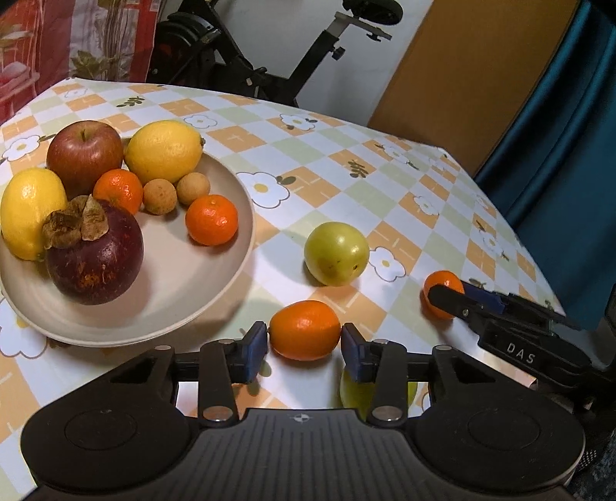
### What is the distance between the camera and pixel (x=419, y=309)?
~0.235 metres

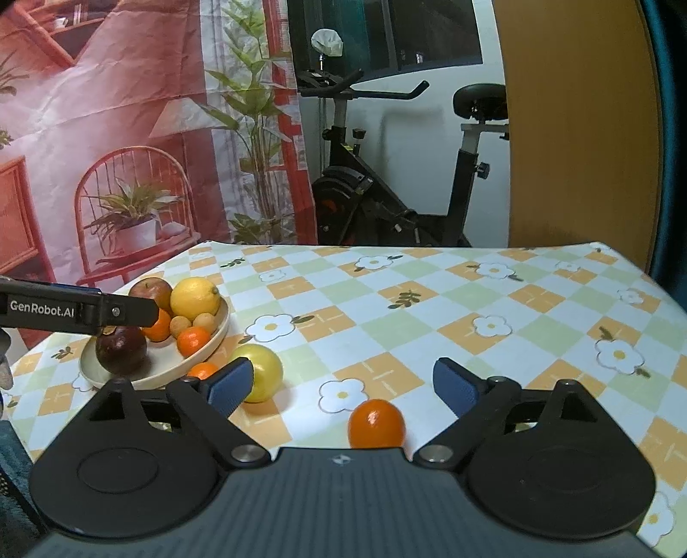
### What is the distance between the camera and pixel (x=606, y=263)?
~0.375 metres

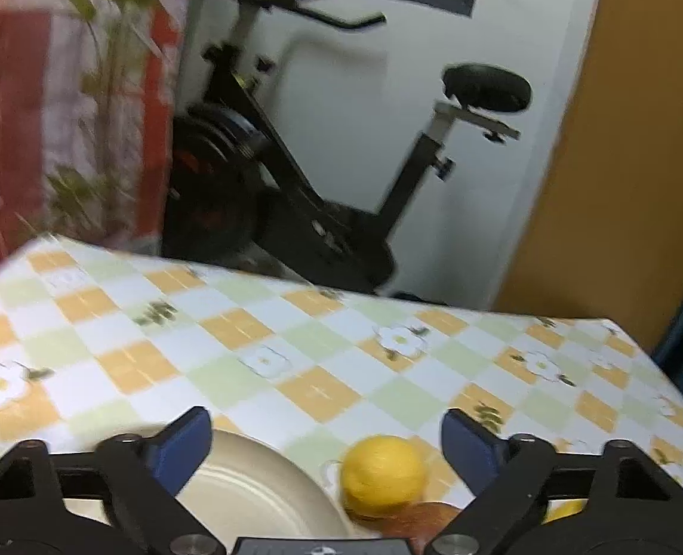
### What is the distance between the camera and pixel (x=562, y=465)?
~0.084 metres

